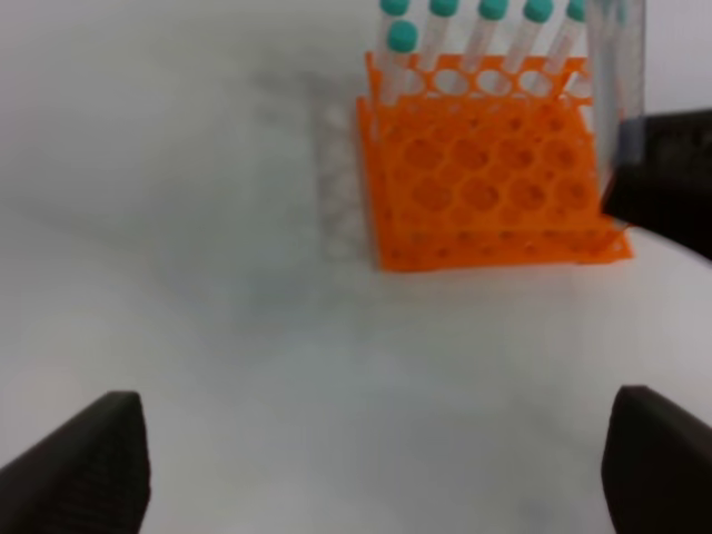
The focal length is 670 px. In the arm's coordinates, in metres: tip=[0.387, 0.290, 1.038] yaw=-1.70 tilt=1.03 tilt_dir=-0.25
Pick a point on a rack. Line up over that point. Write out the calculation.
Rack: pixel (478, 190)
Where the gripper would land: below the image
Gap right in the image: about 0.134 m
Gap up in the image: about 0.287 m
Image right, in the arm's axes = (cos(yaw), sin(yaw)) = (cos(-1.70), sin(-1.70)) = (-0.129, -0.992)
Image up, in the arm's axes = (-sin(yaw), cos(yaw)) = (0.992, -0.129)
Move = gap right * image right + gap up * image up = 0.134 * (-0.129, -0.992) + 0.287 * (0.992, -0.129) = (0.267, -0.170) m
Goal = tip + move = (0.387, 0.290) + (0.267, -0.170) = (0.654, 0.120) m
Length of the move = sqrt(0.267^2 + (-0.170)^2) = 0.317 m
Lined up to begin with (within 0.02 m)? 0.317 >= 0.02, so no
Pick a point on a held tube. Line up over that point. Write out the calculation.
Held tube: pixel (617, 77)
Where the gripper would land: below the image
Gap right in the image: about 0.087 m
Gap up in the image: about 0.133 m
Image right, in the arm's axes = (cos(yaw), sin(yaw)) = (cos(-1.70), sin(-1.70)) = (-0.129, -0.992)
Image up, in the arm's axes = (-sin(yaw), cos(yaw)) = (0.992, -0.129)
Move = gap right * image right + gap up * image up = 0.087 * (-0.129, -0.992) + 0.133 * (0.992, -0.129) = (0.121, -0.103) m
Goal = tip + move = (0.387, 0.290) + (0.121, -0.103) = (0.508, 0.187) m
Length of the move = sqrt(0.121^2 + (-0.103)^2) = 0.159 m
Lined up to begin with (within 0.02 m)? 0.159 >= 0.02, so no
